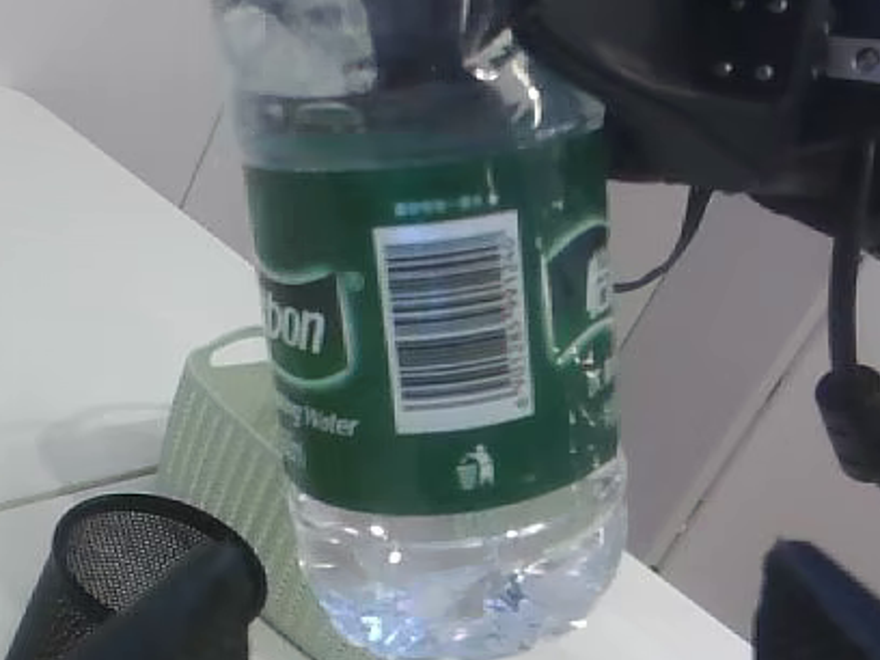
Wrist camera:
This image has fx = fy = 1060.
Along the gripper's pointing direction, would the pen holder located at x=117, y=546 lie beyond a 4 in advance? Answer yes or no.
yes
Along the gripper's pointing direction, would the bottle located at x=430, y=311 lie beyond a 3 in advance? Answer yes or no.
no
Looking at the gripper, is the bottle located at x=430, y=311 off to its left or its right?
left
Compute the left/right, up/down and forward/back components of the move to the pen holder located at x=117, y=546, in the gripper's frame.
left: 15 cm / down: 15 cm / forward: 26 cm
